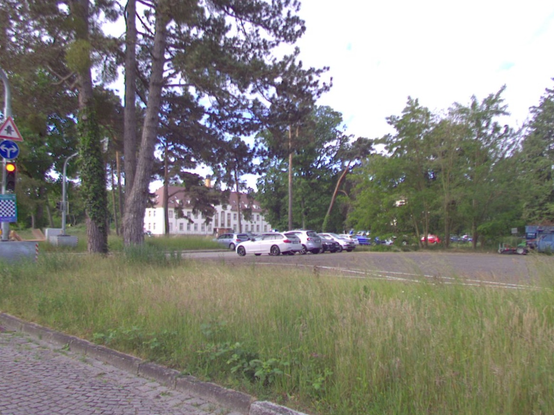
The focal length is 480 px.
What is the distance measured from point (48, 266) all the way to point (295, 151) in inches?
469

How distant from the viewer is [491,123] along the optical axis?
31855mm

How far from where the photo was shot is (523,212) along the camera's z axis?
28.1 metres

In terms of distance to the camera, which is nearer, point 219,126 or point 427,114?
point 219,126

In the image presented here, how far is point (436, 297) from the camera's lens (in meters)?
7.97

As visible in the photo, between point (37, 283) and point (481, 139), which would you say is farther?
point (481, 139)

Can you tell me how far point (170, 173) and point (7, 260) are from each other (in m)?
33.9

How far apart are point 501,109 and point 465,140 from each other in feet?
12.2

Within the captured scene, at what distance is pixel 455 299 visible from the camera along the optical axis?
280 inches

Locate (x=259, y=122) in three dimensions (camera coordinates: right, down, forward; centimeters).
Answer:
(-65, -318, 1826)

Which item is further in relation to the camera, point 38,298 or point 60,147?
point 60,147

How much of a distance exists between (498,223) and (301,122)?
14.8 m

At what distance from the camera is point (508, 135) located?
2988 cm

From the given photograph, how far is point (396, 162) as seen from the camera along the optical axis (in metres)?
32.6

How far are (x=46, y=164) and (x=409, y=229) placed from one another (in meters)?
32.1

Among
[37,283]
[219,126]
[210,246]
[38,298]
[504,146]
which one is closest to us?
[38,298]

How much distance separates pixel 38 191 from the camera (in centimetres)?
4419

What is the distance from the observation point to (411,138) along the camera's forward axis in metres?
32.0

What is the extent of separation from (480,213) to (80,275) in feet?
83.7

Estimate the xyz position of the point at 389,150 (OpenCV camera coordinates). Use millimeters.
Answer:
(7597, -3762, 32249)

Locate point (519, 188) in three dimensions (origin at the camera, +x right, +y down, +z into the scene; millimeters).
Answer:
(14332, -1113, 28288)

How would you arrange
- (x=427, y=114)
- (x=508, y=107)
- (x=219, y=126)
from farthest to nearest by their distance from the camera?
(x=427, y=114) → (x=508, y=107) → (x=219, y=126)

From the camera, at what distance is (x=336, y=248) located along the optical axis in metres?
32.8
